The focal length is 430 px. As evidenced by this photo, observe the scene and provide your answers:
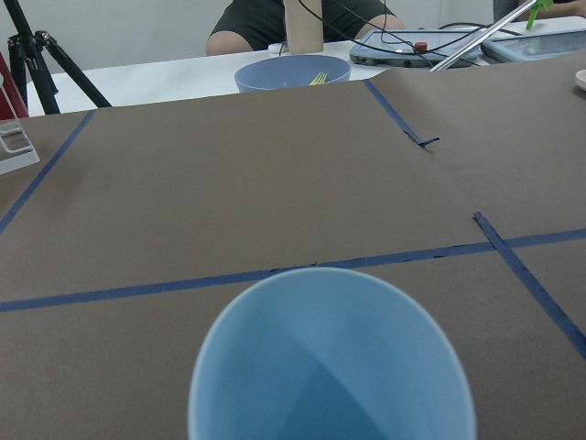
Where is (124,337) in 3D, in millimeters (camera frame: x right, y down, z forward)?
(-105, 72, 265)

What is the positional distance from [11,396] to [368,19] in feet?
4.44

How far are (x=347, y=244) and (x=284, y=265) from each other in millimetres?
52

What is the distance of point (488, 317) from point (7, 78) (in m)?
0.78

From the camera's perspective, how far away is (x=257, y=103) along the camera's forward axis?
58.5 cm

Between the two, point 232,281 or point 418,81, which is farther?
point 418,81

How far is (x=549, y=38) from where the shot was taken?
1.00 metres

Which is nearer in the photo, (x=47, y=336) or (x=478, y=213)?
(x=47, y=336)

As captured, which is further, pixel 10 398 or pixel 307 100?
pixel 307 100

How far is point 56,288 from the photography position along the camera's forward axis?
307 mm

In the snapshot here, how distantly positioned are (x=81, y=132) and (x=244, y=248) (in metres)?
0.35

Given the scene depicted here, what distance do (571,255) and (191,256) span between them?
27.1 centimetres

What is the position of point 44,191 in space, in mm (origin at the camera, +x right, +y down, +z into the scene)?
(-250, -31, 427)

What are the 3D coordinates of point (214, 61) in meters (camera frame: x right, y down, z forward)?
(-0.212, -0.433, 1.148)

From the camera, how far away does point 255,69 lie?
2.496ft

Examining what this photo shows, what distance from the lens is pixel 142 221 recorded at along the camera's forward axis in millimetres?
370

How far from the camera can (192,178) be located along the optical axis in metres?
0.43

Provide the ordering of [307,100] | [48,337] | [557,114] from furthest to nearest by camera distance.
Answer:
[307,100]
[557,114]
[48,337]

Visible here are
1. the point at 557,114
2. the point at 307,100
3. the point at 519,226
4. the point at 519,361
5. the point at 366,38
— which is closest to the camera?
the point at 519,361

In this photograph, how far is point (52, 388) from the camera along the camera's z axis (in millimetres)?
239

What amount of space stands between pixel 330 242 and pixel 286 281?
0.464ft

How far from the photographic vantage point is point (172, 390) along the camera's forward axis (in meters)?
0.23

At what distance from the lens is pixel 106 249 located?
33.9 centimetres
